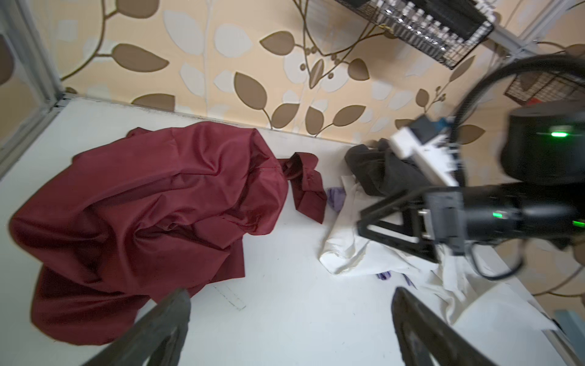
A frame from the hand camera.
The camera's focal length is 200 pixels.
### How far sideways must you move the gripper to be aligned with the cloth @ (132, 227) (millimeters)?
183 to the left

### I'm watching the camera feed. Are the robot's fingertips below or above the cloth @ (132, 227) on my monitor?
below

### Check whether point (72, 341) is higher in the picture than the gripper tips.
no

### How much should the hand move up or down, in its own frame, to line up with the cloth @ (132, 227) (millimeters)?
63 down

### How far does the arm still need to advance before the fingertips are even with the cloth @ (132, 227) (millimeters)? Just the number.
131

